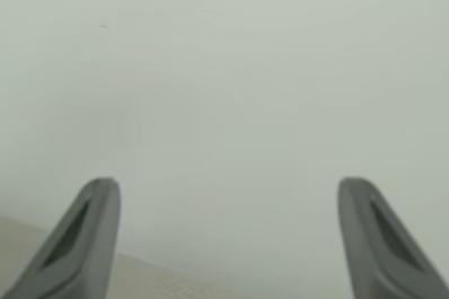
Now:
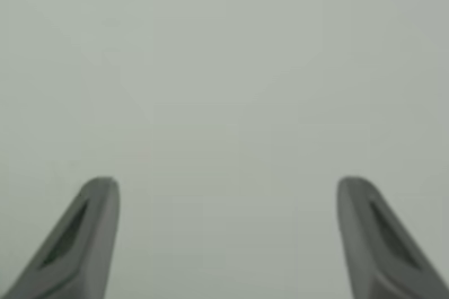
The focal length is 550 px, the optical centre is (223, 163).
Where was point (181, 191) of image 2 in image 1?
[274, 122]
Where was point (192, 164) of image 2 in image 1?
[286, 92]
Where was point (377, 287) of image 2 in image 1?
on the gripper
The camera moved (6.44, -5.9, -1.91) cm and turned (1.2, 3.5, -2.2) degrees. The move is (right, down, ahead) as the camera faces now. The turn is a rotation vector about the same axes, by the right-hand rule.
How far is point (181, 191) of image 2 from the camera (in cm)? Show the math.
Match in image 1: (274, 122)
Lens distortion: small
With the camera's turn undone = (274, 122) rotated by (-1.2, -3.5, 2.2) degrees = (242, 135)
Disparity in x = 242 - 181 = 61 px
Pixels from centre = 242 - 223 = 19 px
Depth = (focal length · move right - pixels from centre · move ahead) / disparity = (550 · 6.44 - 19 · (-1.91)) / 61 = (3542 - (-36.29)) / 61 = 3578.29 / 61 = 58.7 cm
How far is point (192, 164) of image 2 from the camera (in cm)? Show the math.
Match in image 1: (286, 92)
Lens distortion: small
With the camera's turn undone = (286, 92) rotated by (-1.2, -3.5, 2.2) degrees = (254, 106)
Disparity in x = 254 - 192 = 62 px
Pixels from centre = 254 - 223 = 31 px
Depth = (focal length · move right - pixels from centre · move ahead) / disparity = (550 · 6.44 - 31 · (-1.91)) / 62 = (3542 - (-59.21)) / 62 = 3601.21 / 62 = 58.1 cm
